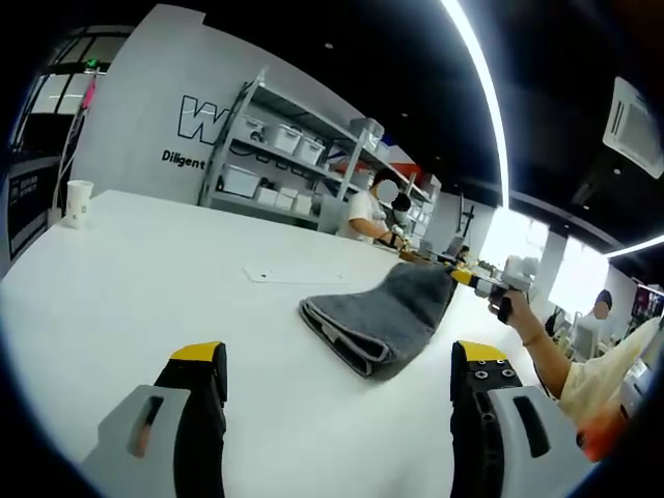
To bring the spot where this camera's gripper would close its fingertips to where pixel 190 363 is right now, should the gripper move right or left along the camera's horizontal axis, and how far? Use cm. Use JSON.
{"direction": "left", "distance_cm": 6.3}

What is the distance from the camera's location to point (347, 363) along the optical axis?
24.0 centimetres

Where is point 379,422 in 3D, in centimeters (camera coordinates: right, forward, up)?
(4.1, 15.7, -16.5)

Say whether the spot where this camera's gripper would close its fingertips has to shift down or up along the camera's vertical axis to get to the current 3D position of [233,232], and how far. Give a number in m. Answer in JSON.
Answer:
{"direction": "up", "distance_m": 0.099}

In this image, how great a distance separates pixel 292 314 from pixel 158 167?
7.915ft

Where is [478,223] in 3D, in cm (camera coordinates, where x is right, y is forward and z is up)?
(383.0, 498.6, 67.7)

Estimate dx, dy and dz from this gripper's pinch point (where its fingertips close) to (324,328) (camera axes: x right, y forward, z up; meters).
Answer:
(-0.013, 0.157, -0.056)

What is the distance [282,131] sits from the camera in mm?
1830

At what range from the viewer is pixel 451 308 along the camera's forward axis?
0.641 metres

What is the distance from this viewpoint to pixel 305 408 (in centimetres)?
15.6

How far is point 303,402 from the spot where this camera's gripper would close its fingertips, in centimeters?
10.0

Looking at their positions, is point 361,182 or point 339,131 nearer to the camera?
point 339,131

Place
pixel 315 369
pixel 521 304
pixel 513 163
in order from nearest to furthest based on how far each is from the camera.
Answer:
pixel 315 369
pixel 521 304
pixel 513 163

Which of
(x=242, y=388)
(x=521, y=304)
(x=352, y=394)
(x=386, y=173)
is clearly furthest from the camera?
(x=386, y=173)

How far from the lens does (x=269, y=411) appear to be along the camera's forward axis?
0.139 meters

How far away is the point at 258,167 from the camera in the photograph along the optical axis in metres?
2.461

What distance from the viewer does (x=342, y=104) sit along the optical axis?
2.865m

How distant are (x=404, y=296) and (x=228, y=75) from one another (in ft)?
9.070

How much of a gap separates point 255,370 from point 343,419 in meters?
0.095

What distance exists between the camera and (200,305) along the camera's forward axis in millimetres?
236

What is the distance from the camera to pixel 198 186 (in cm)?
203.7

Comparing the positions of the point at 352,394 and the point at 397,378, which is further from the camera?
the point at 397,378

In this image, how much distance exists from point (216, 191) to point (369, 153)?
200.5 centimetres

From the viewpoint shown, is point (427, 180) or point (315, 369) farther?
point (427, 180)

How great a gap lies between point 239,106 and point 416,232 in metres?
4.223

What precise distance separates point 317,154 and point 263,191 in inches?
28.75

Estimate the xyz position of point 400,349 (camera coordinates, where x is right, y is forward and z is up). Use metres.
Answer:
(0.084, 0.256, -0.130)
